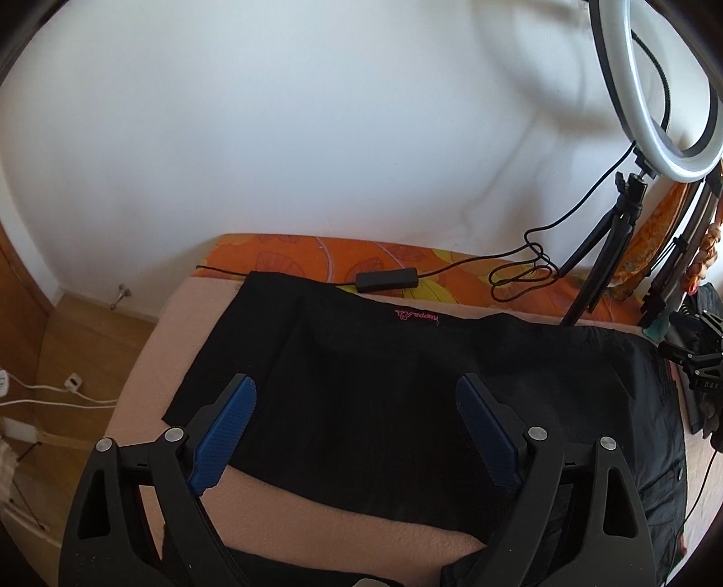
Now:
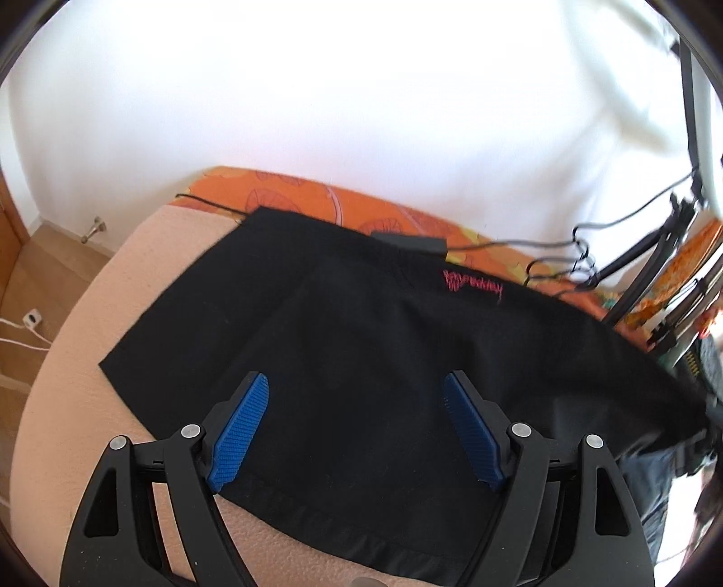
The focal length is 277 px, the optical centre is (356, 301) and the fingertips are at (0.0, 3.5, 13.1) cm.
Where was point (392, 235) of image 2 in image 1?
[373, 274]
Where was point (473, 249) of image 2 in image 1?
[444, 270]
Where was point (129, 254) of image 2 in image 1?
[171, 322]
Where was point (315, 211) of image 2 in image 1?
[310, 263]
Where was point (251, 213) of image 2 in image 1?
[248, 275]
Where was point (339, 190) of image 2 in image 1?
[328, 240]
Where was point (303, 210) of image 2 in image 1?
[301, 264]
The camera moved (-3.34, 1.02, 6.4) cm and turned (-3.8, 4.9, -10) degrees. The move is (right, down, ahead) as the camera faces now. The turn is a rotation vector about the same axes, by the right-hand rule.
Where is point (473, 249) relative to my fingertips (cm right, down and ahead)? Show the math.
Match in image 1: (444, 270)
Lens distortion: too large to triangulate
Depth ~ 27.3 cm
Right of the camera ~ 12.4 cm
Down from the camera ~ -5.6 cm
Offset = (right, down, depth) - fingertips = (12.4, -5.6, 27.3) - (0.0, 3.5, 13.1) = (12.4, -9.1, 14.2) cm
Between the fingers? no
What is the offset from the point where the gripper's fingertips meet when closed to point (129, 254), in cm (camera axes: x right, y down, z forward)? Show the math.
Match in image 1: (171, 322)
Lens distortion: too large to triangulate
Depth ~ 18.6 cm
Right of the camera ~ -20.7 cm
Down from the camera ~ -4.3 cm
Offset = (right, down, depth) - fingertips = (-20.7, -4.3, 18.6) - (0.0, 3.5, 13.1) = (-20.7, -7.8, 5.5) cm
Between the fingers? no
